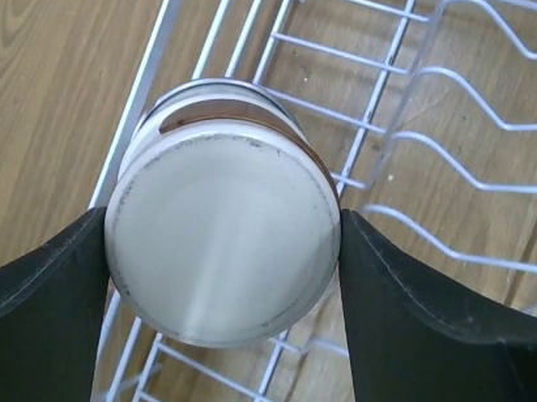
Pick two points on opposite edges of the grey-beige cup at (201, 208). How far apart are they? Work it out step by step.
Actual size ≈ 6.0 cm
Endpoints: (117, 183), (338, 250)
Apparent size = sqrt((338 - 117)^2 + (250 - 183)^2) = 231 px
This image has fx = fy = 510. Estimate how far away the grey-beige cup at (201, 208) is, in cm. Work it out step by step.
Depth = focal length * actual size / apparent size = 510 * 6.0 / 231 = 13.2 cm
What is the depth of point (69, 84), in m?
0.323
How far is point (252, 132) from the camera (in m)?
0.127
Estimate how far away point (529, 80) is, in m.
0.264
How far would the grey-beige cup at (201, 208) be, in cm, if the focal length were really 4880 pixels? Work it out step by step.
Depth = focal length * actual size / apparent size = 4880 * 6.0 / 231 = 126.8 cm
